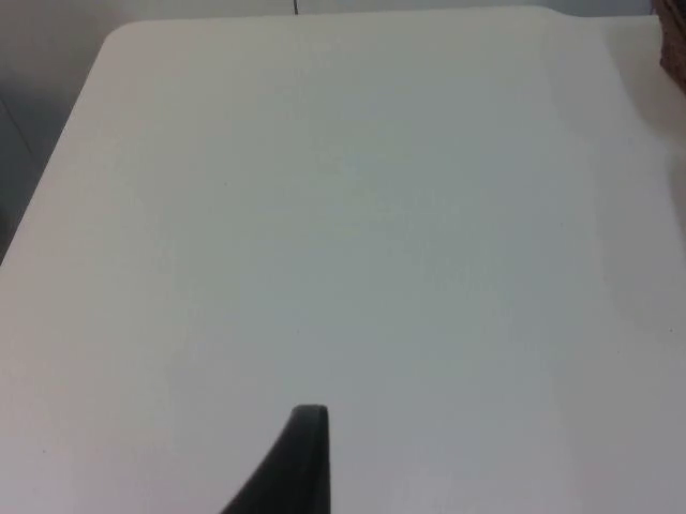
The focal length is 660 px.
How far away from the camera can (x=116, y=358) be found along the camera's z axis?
471 mm

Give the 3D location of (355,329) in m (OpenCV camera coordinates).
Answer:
(0.006, 0.044, 0.477)

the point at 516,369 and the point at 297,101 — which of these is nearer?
the point at 516,369

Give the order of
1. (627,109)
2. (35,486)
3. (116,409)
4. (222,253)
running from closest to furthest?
(35,486), (116,409), (222,253), (627,109)

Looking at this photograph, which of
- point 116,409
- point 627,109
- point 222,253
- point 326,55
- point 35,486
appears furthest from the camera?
point 326,55

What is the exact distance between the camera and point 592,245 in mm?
516

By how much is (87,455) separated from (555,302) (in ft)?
1.108

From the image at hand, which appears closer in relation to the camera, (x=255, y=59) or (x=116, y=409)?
(x=116, y=409)

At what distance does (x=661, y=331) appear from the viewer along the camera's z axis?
0.462 m

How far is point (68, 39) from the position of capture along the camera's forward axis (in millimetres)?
779

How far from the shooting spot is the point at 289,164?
59.6 centimetres

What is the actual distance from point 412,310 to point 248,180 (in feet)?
0.659

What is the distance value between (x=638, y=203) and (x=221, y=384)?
0.361m

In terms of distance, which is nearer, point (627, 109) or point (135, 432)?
point (135, 432)

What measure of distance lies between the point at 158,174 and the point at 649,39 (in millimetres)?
514

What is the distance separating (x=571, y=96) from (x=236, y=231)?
34.6 cm

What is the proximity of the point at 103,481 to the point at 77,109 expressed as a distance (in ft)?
1.322

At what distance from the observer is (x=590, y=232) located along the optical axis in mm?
524

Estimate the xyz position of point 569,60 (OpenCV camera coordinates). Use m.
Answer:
(0.226, -0.212, 0.672)

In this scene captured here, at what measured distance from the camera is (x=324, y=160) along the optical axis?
0.598 m

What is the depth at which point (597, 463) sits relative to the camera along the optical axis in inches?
15.94

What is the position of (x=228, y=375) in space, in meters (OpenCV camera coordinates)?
(-0.082, 0.074, 0.458)

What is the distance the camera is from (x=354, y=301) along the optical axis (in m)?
0.494
